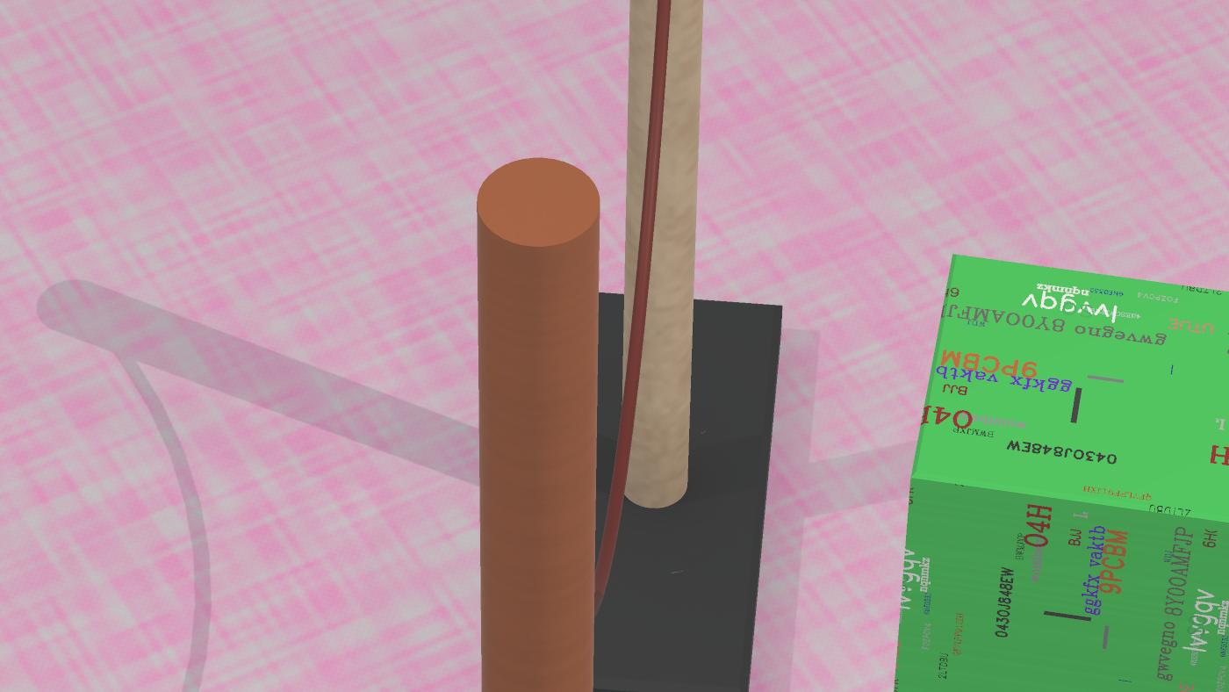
How far back from the lens is the spot at x=618, y=3 in feet? Roughly is fine.
5 feet
Is the spot at x=1042, y=482 set back farther from the camera than the spot at x=473, y=598?
no
Which one's nearer, the spot at x=1019, y=327 or the spot at x=470, y=606?
the spot at x=1019, y=327
Depth of the spot at x=809, y=465 from the viewer in feet? Roughly is fine.
4 feet
Depth estimate for the spot at x=925, y=509, please. Measure in feet. Roughly is fine.
3 feet
